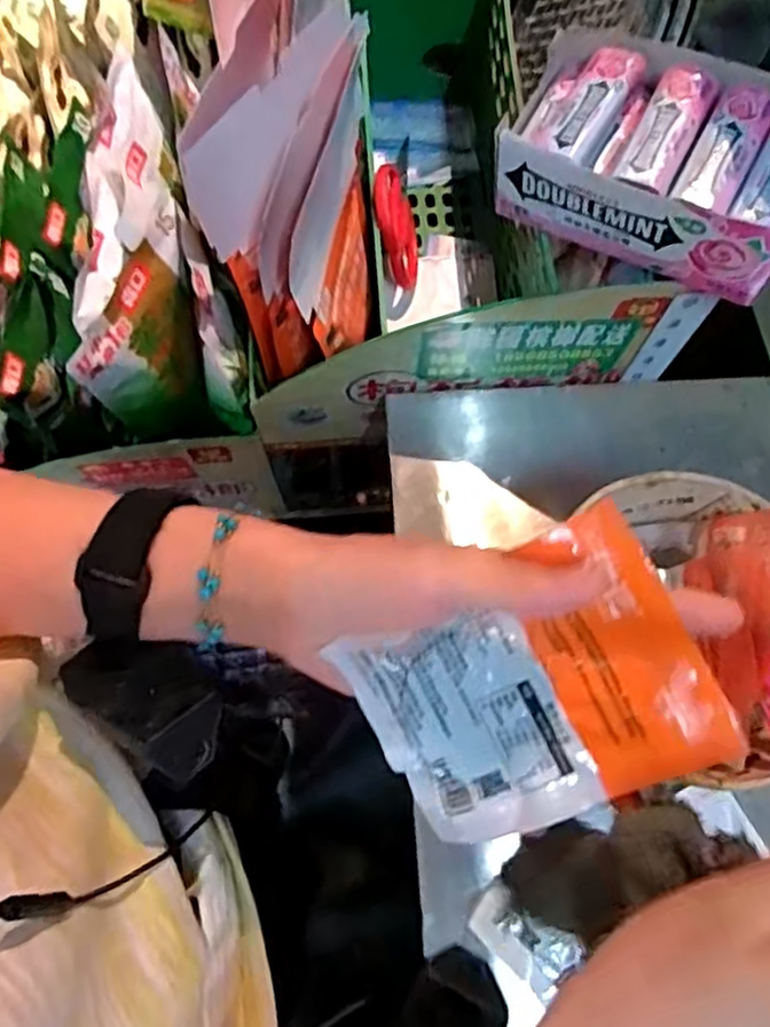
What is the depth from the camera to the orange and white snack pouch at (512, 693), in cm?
26.3
